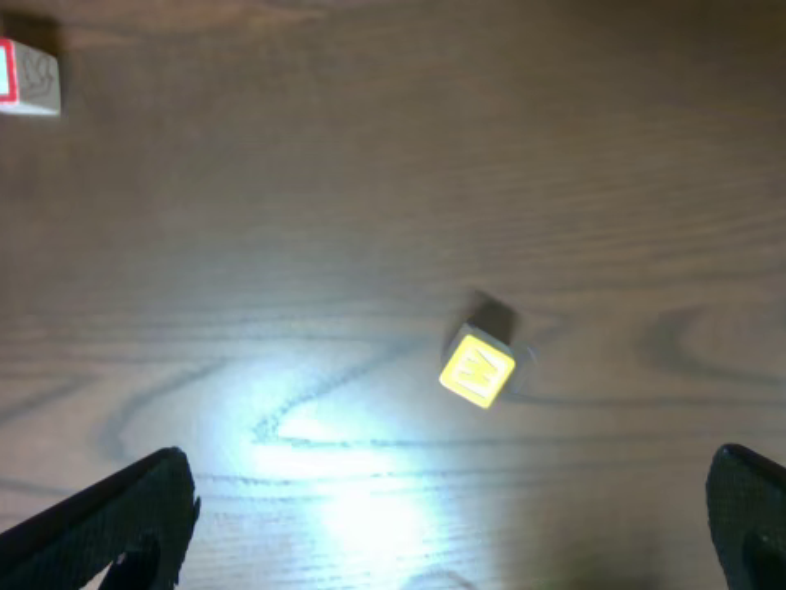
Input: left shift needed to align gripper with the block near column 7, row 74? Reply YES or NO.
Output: YES
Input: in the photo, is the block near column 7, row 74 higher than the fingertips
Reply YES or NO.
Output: YES
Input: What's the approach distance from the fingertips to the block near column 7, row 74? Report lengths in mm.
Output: 201
